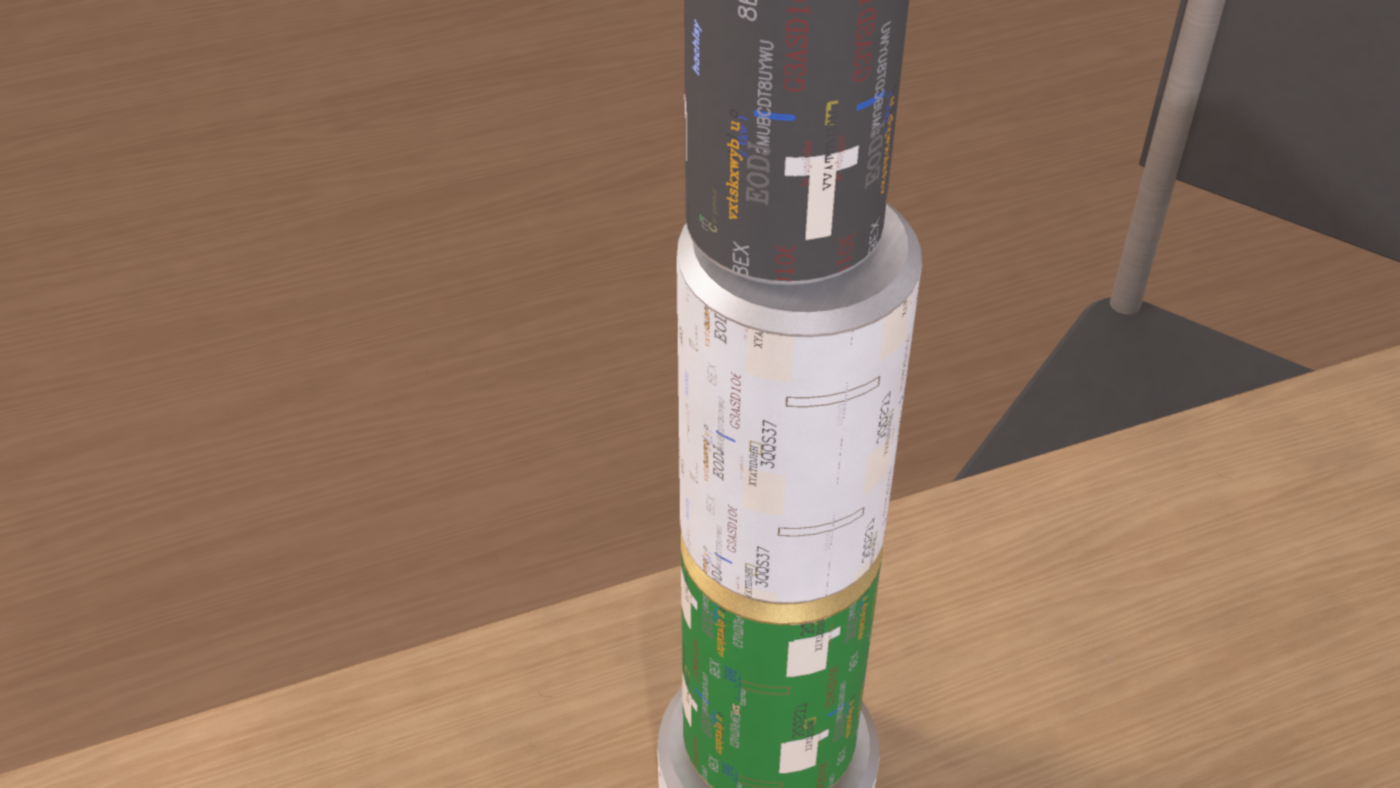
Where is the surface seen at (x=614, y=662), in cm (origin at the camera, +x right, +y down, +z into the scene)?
(-3.6, 11.4, 64.7)

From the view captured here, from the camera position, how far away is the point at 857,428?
16.53 inches

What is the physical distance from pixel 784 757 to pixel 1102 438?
0.938 feet

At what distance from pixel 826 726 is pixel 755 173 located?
0.764ft

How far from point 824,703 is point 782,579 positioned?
0.073 meters

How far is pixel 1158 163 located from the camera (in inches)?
50.57

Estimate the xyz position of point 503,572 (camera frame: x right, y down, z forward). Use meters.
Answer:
(-0.229, 0.208, 1.771)

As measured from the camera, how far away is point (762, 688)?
50.1 cm

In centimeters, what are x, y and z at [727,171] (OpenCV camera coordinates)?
(0.7, -5.4, 37.1)

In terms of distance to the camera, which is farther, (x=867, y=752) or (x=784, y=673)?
(x=867, y=752)

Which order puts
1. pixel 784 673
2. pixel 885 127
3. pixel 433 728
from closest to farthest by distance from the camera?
pixel 885 127 → pixel 784 673 → pixel 433 728

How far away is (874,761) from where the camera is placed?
1.892 ft

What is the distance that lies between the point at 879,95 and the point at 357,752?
381 mm

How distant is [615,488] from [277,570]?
1.342ft

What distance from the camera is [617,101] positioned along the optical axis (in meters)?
2.437

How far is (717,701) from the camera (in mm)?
519

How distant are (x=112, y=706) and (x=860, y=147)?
1497 mm

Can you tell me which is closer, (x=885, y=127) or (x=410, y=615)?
(x=885, y=127)

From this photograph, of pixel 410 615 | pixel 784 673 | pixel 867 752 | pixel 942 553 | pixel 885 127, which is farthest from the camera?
pixel 410 615

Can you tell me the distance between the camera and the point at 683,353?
1.395 ft

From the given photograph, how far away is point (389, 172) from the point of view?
230.6cm

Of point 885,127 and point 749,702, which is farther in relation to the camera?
point 749,702

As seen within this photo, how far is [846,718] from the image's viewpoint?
0.533m
